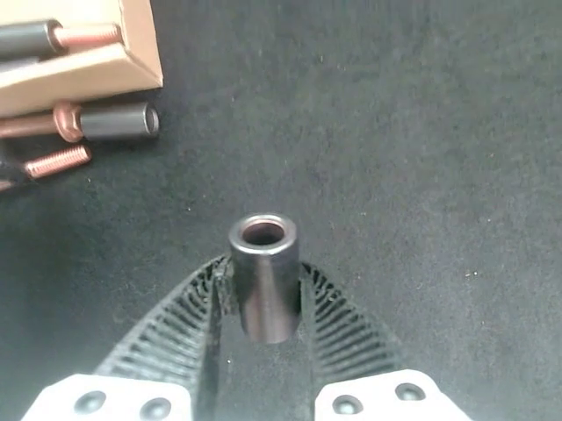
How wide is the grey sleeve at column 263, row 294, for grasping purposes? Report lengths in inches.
0.7 in.

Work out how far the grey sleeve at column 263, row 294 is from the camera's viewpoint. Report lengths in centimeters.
11.3 cm.

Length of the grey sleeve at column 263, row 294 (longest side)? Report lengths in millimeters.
41 mm.

